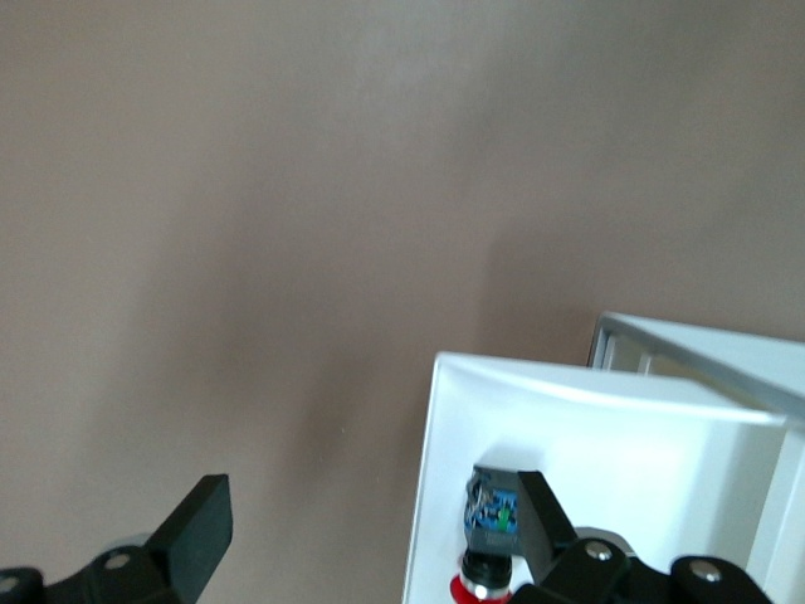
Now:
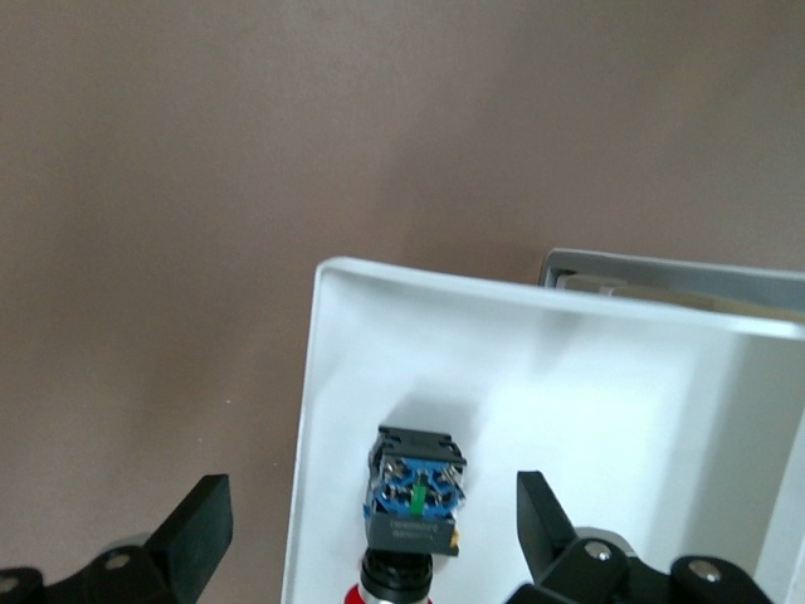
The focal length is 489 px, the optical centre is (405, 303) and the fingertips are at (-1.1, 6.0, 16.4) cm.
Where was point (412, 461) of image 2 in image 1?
[499, 492]
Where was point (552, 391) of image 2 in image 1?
[599, 444]
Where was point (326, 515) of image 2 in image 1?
[436, 527]
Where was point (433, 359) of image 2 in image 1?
[513, 420]
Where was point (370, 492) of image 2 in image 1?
[469, 512]
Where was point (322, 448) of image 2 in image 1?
[435, 479]
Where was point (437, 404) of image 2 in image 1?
[514, 450]
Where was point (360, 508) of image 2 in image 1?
[460, 521]
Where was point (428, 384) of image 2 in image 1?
[509, 437]
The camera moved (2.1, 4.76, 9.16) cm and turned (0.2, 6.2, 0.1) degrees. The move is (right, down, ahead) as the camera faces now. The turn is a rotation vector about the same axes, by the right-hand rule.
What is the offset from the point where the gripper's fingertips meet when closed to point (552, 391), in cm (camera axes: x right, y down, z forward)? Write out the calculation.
In image 1: (599, 444)
Lens distortion: small
With the camera's turn undone = (599, 444) rotated by (-0.2, -6.2, -0.1) degrees = (540, 440)
Parallax in y = 440 - 391 = 49 px
Pixels from centre = 440 - 303 = 137 px
Depth = (focal length * move down - pixels from centre * move ahead) / parallax = (489 * 4.76 - 137 * 9.16) / 49 = (2327.64 - 1254.92) / 49 = 1072.72 / 49 = 21.9 cm
Right of the camera = (x - centre x) * depth / focal length = (552 - 405) * 21.9 / 489 = 6.6 cm
Down from the camera = (y - centre y) * depth / focal length = (391 - 303) * 21.9 / 489 = 3.9 cm
Offset = (right, down, depth) - fingertips = (6.6, 3.9, 21.9) - (-1.1, 6.0, 16.4) = (7.7, -2.1, 5.5) cm
Between the fingers? no
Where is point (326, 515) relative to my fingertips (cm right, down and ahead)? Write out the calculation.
In image 1: (436, 527)
Lens distortion: small
With the camera's turn undone = (436, 527) rotated by (-0.2, -6.2, -0.1) degrees = (383, 529)
Parallax in x = 383 - 326 = 57 px
Pixels from centre = 383 - 405 = -22 px
Depth = (focal length * move right - pixels from centre * move ahead) / parallax = (489 * 2.1 - (-22) * 9.16) / 57 = (1026.9 - (-201.52)) / 57 = 1228.42 / 57 = 21.6 cm
Right of the camera = (x - centre x) * depth / focal length = (326 - 405) * 21.6 / 489 = -3.5 cm
Down from the camera = (y - centre y) * depth / focal length = (515 - 303) * 21.6 / 489 = 9.4 cm
Offset = (right, down, depth) - fingertips = (-3.5, 9.4, 21.6) - (-1.1, 6.0, 16.4) = (-2.4, 3.4, 5.2) cm
Between the fingers? no
